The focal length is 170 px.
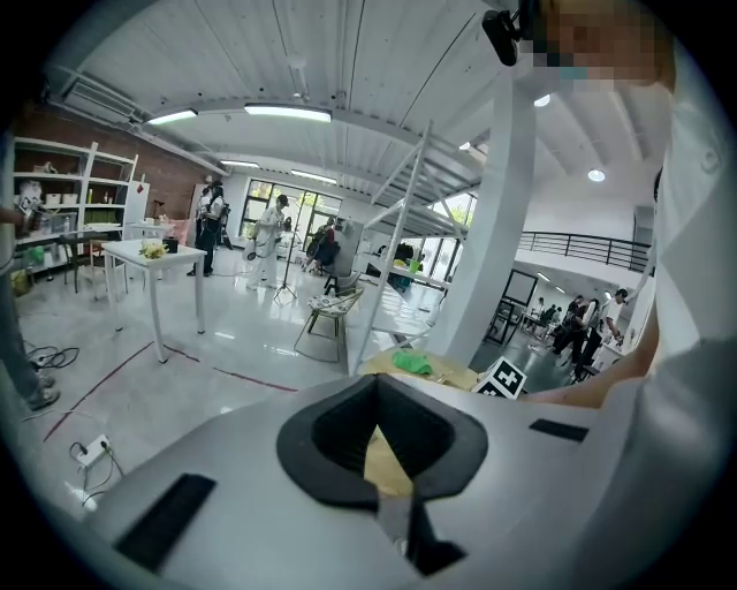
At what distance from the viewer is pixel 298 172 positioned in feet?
12.851

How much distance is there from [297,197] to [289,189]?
37.2cm

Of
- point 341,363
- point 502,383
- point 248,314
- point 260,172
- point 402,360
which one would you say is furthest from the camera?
point 260,172

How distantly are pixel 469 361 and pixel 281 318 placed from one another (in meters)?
2.159

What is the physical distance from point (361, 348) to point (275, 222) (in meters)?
2.595

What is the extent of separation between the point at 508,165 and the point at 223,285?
3.789m

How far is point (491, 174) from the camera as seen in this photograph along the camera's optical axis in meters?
0.874

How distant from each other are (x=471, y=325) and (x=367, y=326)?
2.179ft

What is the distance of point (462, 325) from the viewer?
38.17 inches

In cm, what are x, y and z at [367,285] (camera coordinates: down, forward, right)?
(-9.7, 239.0, -3.9)

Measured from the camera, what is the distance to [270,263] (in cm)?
290.0

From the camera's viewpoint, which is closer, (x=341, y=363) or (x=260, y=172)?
(x=341, y=363)

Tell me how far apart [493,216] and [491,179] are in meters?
0.297

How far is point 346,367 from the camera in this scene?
165.8 cm

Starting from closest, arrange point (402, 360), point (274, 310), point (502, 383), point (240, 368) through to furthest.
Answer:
point (502, 383)
point (402, 360)
point (240, 368)
point (274, 310)

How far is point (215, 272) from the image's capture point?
280.0cm

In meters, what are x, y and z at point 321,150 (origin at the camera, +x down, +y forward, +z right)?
(-3.147, 3.151, -1.082)

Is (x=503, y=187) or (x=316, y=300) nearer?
(x=503, y=187)

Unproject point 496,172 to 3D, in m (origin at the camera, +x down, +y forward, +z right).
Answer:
(-0.759, 0.825, 0.796)

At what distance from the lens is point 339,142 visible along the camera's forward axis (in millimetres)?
2791

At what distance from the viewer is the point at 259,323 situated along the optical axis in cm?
187.9

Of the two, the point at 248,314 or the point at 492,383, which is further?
the point at 248,314

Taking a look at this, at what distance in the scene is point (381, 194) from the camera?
2.258 metres
